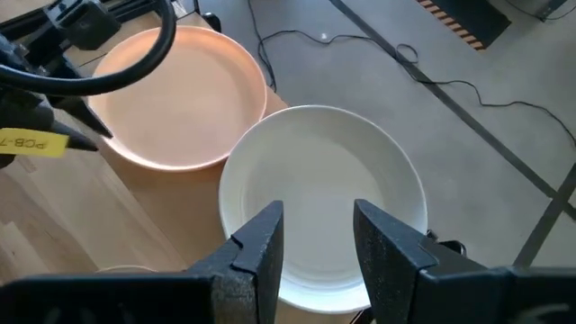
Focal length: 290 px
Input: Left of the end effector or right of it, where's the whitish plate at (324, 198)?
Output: right
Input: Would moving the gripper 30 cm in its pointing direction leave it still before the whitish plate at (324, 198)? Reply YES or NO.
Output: NO
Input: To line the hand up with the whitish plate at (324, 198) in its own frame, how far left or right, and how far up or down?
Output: right: 2.1 cm, down: 8.1 cm
